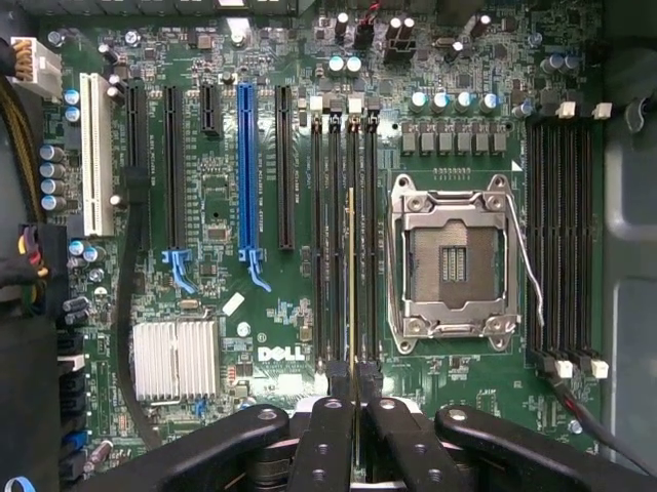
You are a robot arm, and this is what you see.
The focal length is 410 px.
Input: What's the range from the camera to the green motherboard in cm?
Output: 23.3 cm
Input: Determine the physical width of the silver heatsink @ column 177, row 353. Answer in cm.
Output: 4.6 cm
